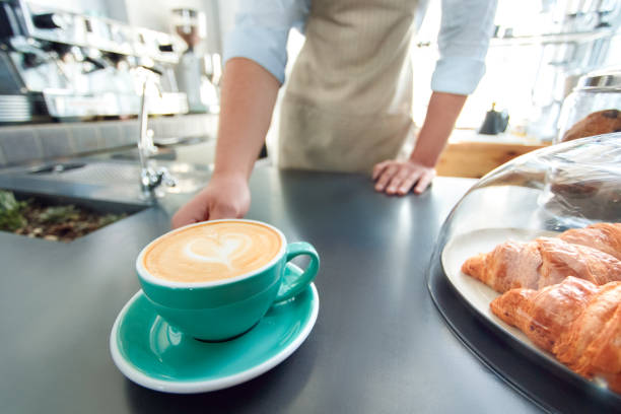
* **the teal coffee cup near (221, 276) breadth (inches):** 3.6
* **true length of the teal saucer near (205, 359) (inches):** 5.9
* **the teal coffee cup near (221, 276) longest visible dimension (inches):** 5.5
